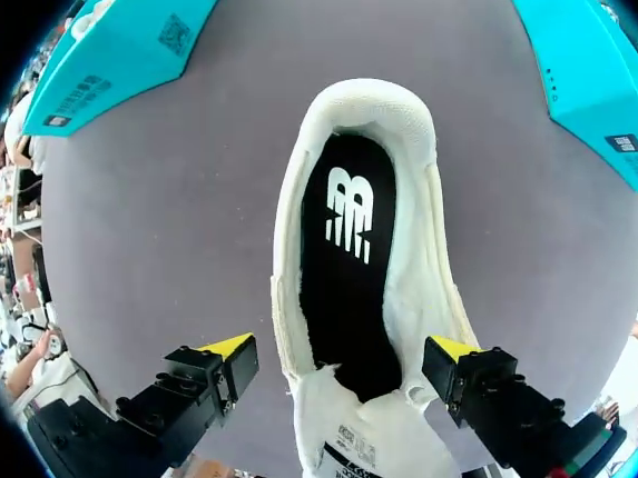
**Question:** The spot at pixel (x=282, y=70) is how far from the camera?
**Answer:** Roughly 169 millimetres.

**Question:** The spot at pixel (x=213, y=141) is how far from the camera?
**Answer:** Roughly 186 millimetres.

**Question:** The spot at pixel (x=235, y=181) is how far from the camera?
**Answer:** Roughly 189 millimetres.

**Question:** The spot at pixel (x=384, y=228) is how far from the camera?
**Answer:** Roughly 142 millimetres.

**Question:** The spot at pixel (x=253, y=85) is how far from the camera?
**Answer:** Roughly 174 millimetres.

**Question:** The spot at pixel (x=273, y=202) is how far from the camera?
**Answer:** Roughly 187 millimetres.

